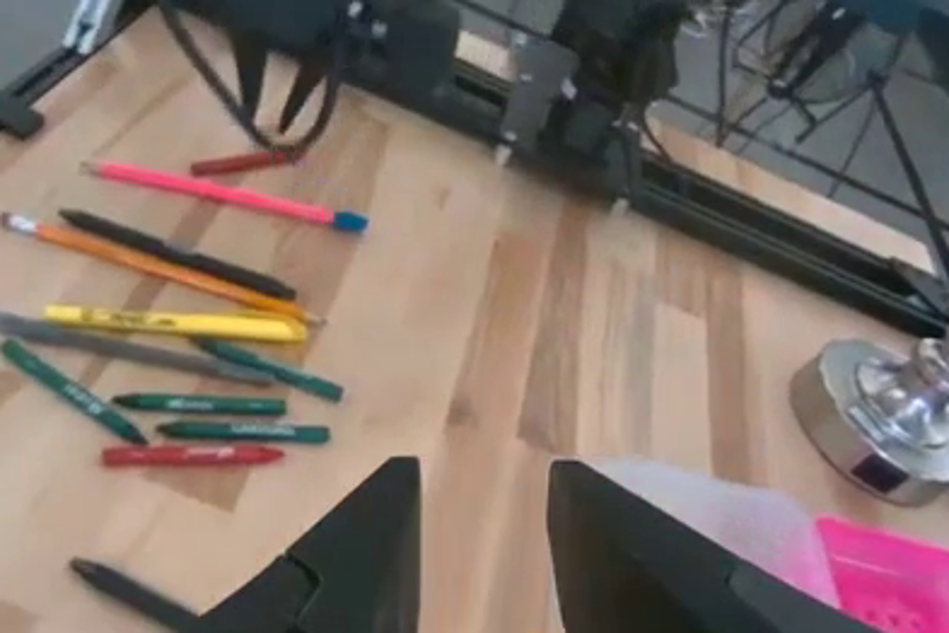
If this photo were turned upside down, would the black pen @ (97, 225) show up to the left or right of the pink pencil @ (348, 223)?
right
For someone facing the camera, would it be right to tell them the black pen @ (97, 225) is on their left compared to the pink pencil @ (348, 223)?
no
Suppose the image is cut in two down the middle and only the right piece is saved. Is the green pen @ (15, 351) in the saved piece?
no
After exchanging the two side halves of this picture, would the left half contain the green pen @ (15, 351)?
no
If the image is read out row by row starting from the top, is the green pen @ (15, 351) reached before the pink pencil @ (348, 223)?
no
